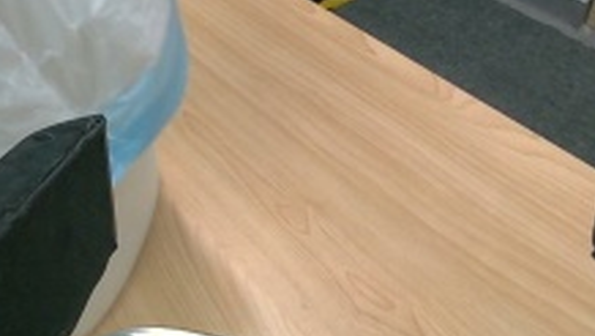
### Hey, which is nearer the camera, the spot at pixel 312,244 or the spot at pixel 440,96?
That's the spot at pixel 312,244.

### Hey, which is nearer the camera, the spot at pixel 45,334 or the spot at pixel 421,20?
That's the spot at pixel 45,334.

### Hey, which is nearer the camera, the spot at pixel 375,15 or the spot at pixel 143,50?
That's the spot at pixel 143,50.

